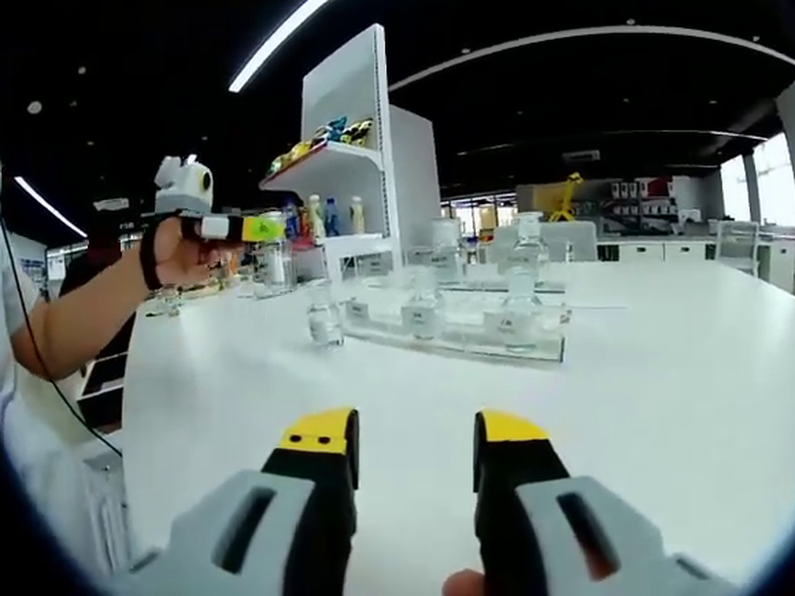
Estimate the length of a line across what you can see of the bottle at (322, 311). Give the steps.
Real span ≈ 8.5 cm
Edges: (318, 281), (328, 345)
Span in pixels = sqrt((328 - 318)^2 + (345 - 281)^2) = 65 px
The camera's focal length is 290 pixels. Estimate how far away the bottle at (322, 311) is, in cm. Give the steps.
Depth = focal length * real span / span in pixels = 290 * 8.5 / 65 = 37.9 cm
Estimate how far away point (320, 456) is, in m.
0.067
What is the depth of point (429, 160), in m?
3.612
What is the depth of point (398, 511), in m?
0.112
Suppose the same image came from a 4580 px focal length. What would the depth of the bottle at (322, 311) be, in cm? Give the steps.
Depth = focal length * real span / span in pixels = 4580 * 8.5 / 65 = 598.9 cm
